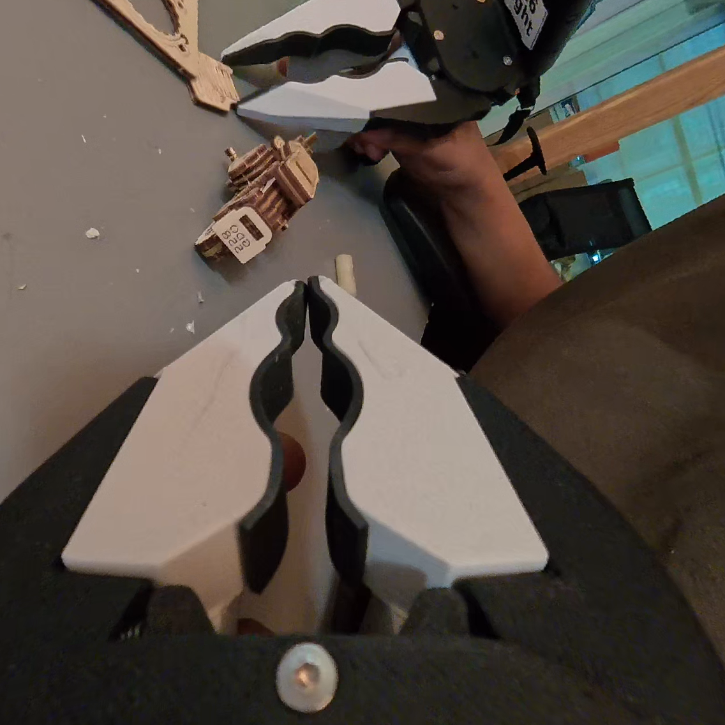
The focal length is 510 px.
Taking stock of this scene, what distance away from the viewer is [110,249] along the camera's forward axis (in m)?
0.153

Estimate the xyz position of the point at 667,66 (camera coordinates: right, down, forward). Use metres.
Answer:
(2.772, -2.770, 4.840)

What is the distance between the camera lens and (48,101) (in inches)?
5.70

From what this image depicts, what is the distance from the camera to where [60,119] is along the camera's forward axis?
0.147m

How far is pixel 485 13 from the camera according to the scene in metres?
0.280

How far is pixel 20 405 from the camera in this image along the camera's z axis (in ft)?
0.387

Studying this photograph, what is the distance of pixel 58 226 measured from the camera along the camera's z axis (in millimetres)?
138

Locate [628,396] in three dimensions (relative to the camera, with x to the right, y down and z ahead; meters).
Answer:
(0.124, 0.014, 0.259)

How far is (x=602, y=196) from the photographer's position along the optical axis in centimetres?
232.3

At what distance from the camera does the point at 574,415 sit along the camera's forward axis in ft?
0.871

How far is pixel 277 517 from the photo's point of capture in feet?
0.248

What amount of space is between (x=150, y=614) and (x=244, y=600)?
4.68 inches

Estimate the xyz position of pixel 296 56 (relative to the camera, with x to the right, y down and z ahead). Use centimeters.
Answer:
(-3.6, -16.4, 25.9)
